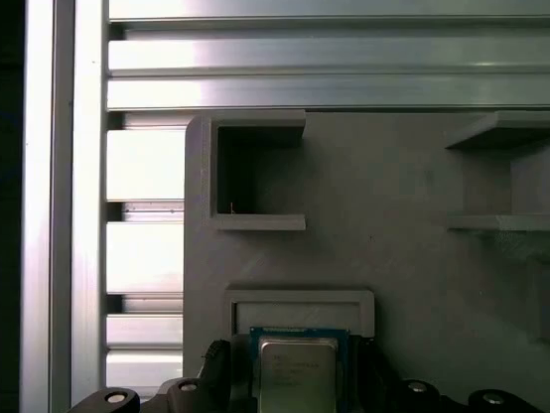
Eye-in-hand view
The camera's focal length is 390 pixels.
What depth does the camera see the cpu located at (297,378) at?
The camera is 147 mm from the cpu located at (297,378).
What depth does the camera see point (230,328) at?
The camera is 150 mm from point (230,328).
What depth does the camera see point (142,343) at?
The camera is 169 mm from point (142,343).
